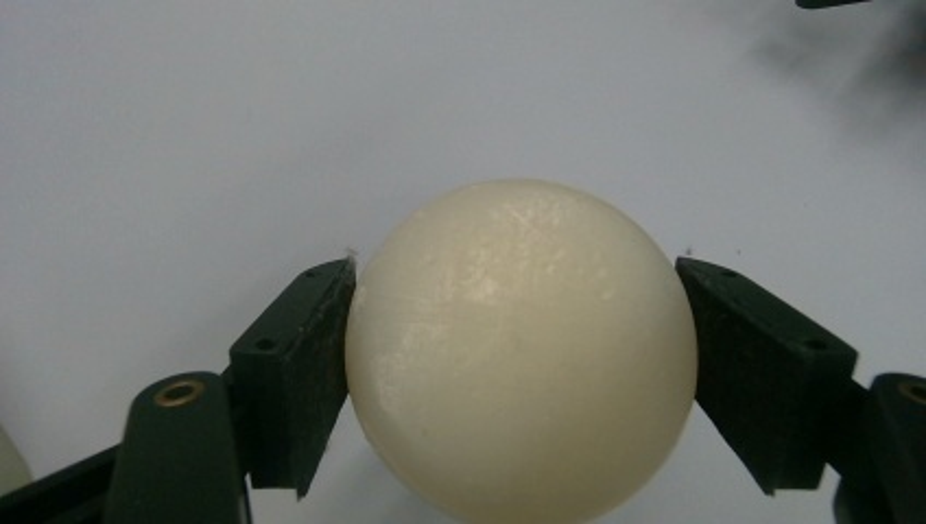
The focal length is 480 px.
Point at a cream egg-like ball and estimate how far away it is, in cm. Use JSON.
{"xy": [523, 350], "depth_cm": 7.5}
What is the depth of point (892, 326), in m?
0.183
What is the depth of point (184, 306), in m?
0.177
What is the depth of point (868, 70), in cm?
24.3
